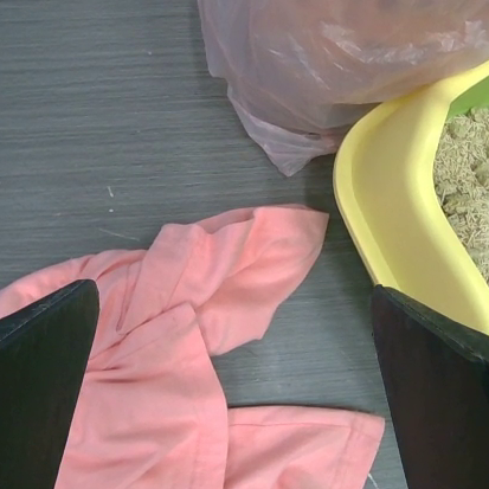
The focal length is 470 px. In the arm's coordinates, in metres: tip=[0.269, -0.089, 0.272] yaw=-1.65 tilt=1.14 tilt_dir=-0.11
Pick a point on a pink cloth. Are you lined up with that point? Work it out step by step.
Pink cloth: at (159, 449)
Where the gripper would land if it went straight down: (215, 334)
Error right in the picture ~ -0.041 m
Error up in the picture ~ -0.083 m
Picture right, in the arm's axes = (cos(yaw), sin(yaw)) = (cos(-1.65), sin(-1.65)) = (-0.079, -0.997)
Picture up, in the arm's axes = (-sin(yaw), cos(yaw)) = (0.997, -0.079)
Move = error right * picture right + error up * picture up = -0.041 * (-0.079, -0.997) + (-0.083) * (0.997, -0.079) = (-0.080, 0.047) m
Target = tip + move = (0.269, -0.089) + (-0.080, 0.047) = (0.189, -0.042) m
Length of the move = sqrt((-0.080)**2 + 0.047**2) = 0.093 m
Lined up (within 0.02 m)? 0.093 >= 0.02, so no
